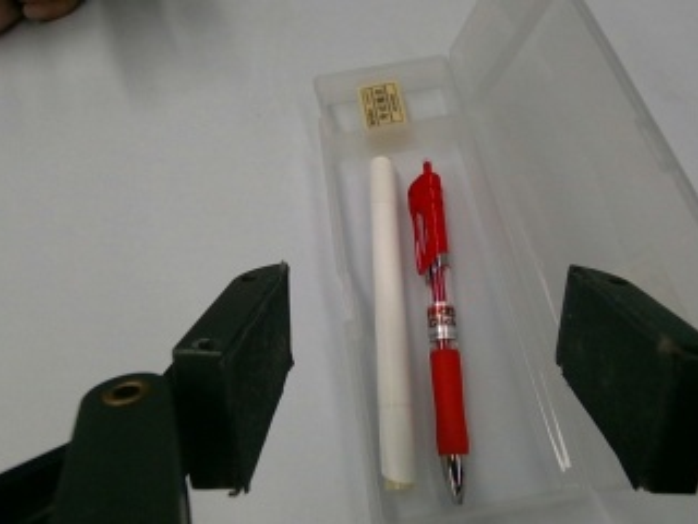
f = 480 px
Question: Depth to the surface at (548, 468), please.
Answer: 16.9 cm.

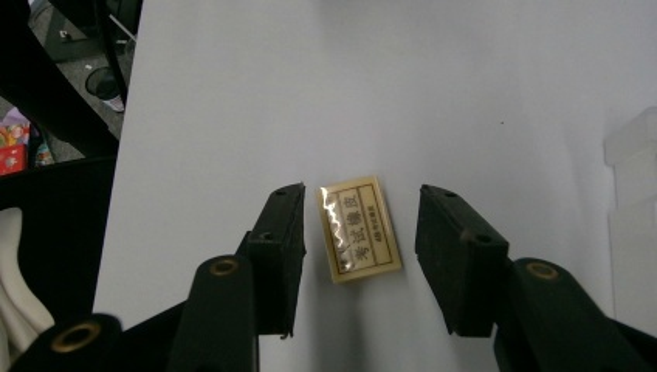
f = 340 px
Question: Depth to the surface at (183, 174), please.
Answer: 14.0 cm.

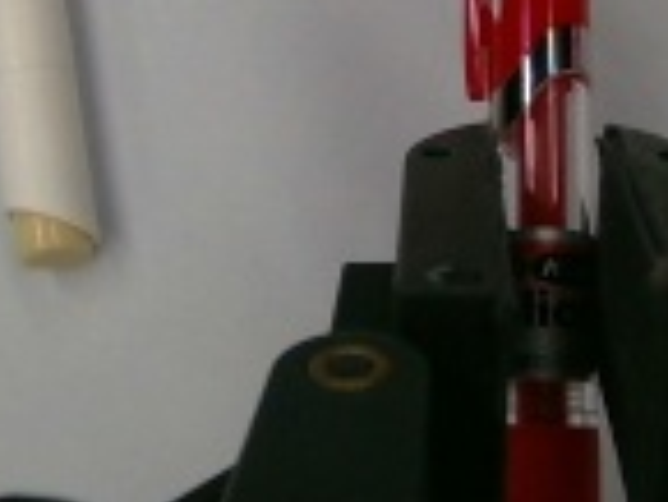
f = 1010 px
Question: Depth to the surface at (29, 43), please.
Answer: 15.5 cm.

